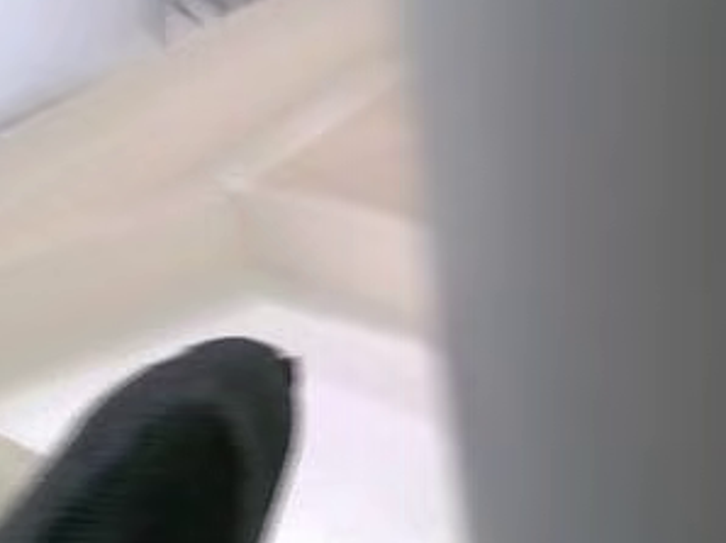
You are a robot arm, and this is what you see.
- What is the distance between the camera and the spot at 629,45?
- 5.4 cm from the camera.
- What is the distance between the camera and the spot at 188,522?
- 7.8 cm from the camera.
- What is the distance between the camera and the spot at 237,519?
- 8.3 cm from the camera.
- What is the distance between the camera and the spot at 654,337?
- 5.9 cm from the camera.
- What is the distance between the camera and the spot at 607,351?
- 6.3 cm from the camera.
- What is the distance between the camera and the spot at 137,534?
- 7.4 cm from the camera.
